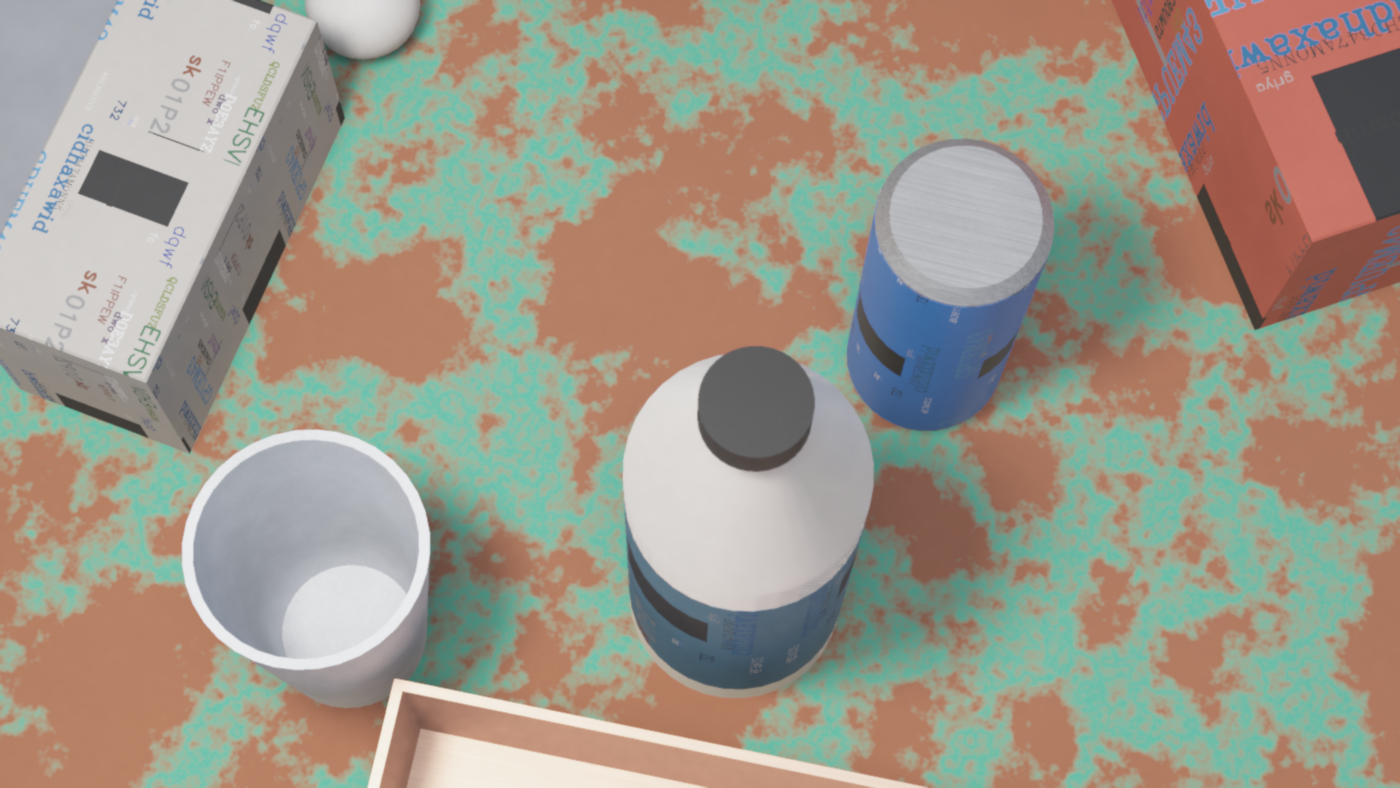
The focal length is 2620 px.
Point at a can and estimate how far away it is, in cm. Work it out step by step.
Pixel: (946, 281)
Edges: (865, 258), (1025, 311)
Size in the image = sqrt((1025 - 865)**2 + (311 - 258)**2) = 169 px
Physical size ~ 5.1 cm
Distance from the camera = focal length * physical size / size in the image = 2620 * 5.1 / 169 = 79.1 cm
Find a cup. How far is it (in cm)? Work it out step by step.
Pixel: (313, 564)
Edges: (204, 486), (426, 624)
Size in the image = sqrt((426 - 204)**2 + (624 - 486)**2) = 261 px
Physical size ~ 8.0 cm
Distance from the camera = focal length * physical size / size in the image = 2620 * 8.0 / 261 = 80.3 cm
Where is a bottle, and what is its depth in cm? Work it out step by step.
Pixel: (743, 519)
Edges: (625, 522), (864, 522)
Size in the image = 864 - 625 = 239 px
Physical size ~ 6.6 cm
Distance from the camera = focal length * physical size / size in the image = 2620 * 6.6 / 239 = 72.4 cm
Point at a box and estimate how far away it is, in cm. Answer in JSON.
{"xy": [163, 209], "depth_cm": 82.4}
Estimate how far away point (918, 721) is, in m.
0.86
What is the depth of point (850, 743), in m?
0.86
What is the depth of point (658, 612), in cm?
78.7
